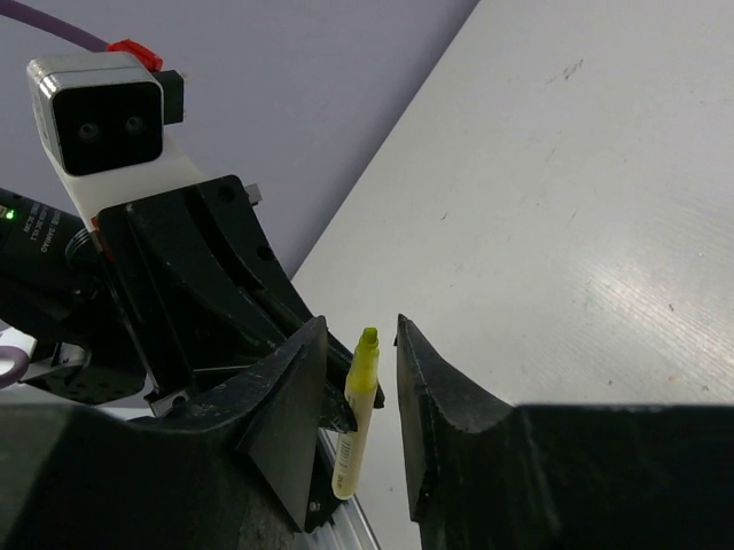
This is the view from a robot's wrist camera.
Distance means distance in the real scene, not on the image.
The point at (682, 91) and the point at (489, 296) sit about 10.1 inches from each other.
The camera sees the point at (682, 91) at a depth of 15.9 inches.
The point at (70, 94) lies at a distance from the point at (543, 196) of about 16.6 inches.
Measured in 3D, the distance from the point at (562, 39) to the point at (272, 222) is 18.9 inches.
The camera sees the point at (489, 296) at a depth of 18.8 inches.
